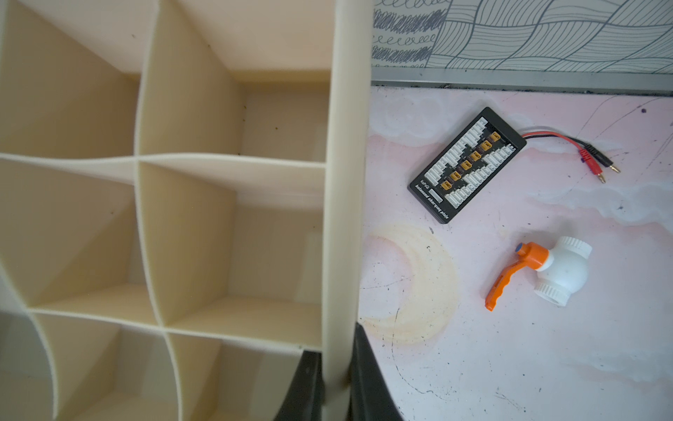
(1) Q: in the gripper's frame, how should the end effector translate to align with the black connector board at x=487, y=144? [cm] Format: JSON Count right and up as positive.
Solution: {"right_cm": 19.8, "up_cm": 1.9}
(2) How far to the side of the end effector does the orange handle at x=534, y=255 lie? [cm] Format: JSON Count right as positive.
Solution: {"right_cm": 24.0}
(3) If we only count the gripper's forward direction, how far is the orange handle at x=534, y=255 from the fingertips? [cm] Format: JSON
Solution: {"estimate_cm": 16.9}
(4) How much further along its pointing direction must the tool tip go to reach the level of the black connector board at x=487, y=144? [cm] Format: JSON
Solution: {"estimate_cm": 24.8}
